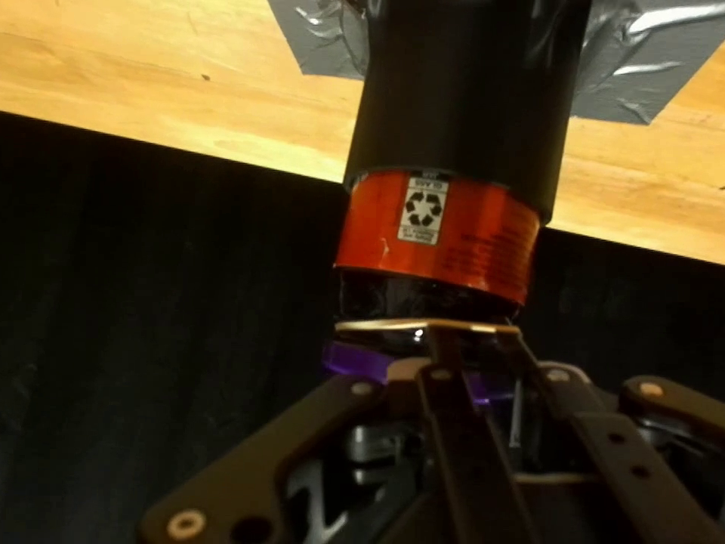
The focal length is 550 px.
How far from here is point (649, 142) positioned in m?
0.27

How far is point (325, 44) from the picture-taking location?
0.792 ft

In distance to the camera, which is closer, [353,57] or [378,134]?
[378,134]

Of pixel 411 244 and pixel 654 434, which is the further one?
pixel 411 244

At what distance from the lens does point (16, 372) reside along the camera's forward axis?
0.64 meters

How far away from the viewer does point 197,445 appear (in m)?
0.63

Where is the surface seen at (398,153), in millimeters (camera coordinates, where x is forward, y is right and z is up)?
(172, 11, 37)

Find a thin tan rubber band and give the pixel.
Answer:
(378, 326)

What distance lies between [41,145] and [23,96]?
0.992ft

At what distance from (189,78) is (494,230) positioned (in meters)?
0.22

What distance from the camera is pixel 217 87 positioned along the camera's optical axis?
31.4cm

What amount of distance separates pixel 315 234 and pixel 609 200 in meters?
0.36

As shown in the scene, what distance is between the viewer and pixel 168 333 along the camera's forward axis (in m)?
0.64

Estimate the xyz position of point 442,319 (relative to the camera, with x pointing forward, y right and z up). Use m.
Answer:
(0.167, 0.024, -0.015)

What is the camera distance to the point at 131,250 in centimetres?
65.5

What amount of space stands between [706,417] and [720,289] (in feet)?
2.23

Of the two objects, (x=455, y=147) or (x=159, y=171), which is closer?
(x=455, y=147)

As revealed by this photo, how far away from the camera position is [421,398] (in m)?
0.12
